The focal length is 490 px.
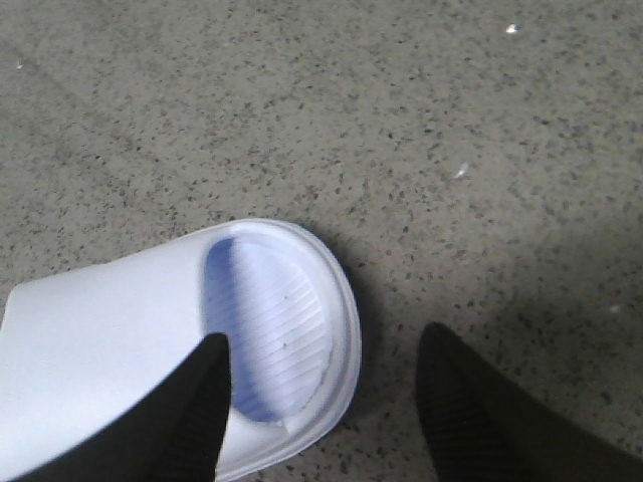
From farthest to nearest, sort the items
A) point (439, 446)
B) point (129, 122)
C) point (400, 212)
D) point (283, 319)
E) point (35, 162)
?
point (35, 162), point (129, 122), point (400, 212), point (283, 319), point (439, 446)

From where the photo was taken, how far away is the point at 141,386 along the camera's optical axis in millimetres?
162

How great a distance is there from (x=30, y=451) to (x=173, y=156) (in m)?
0.161

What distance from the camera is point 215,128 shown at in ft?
0.885

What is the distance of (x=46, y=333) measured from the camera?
0.177 m

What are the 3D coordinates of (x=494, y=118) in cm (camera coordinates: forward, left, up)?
(20.3, -7.0, 4.6)

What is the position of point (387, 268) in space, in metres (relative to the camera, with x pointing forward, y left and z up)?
(0.196, -0.025, -0.015)

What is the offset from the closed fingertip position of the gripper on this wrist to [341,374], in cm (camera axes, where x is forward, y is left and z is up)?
(4.2, -0.4, -1.5)

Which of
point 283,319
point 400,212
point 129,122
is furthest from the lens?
point 129,122

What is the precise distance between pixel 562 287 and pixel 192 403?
13.3 centimetres

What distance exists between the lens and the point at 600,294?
6.39 inches

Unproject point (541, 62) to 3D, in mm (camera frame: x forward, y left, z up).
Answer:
(204, -89, 69)

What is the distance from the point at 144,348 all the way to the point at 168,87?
18.6cm

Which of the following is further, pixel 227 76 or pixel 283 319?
pixel 227 76

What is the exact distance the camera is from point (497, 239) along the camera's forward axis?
183mm

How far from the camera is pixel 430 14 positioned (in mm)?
239

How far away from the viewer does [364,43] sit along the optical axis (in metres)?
0.249

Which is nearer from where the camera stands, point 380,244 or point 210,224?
point 380,244

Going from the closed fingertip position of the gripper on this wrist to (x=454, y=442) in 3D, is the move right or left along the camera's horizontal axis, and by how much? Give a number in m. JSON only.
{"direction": "right", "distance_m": 0.023}

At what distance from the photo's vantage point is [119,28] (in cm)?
35.0

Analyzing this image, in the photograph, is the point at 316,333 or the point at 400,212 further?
the point at 400,212

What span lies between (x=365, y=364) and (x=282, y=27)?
0.194 metres

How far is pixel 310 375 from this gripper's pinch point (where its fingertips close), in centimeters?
5.3

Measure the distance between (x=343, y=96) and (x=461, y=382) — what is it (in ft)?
0.592

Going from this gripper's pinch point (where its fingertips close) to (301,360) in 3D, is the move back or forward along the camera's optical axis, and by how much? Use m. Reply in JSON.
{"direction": "forward", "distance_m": 0.054}

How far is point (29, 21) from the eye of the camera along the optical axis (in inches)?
16.20

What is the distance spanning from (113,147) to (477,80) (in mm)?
213
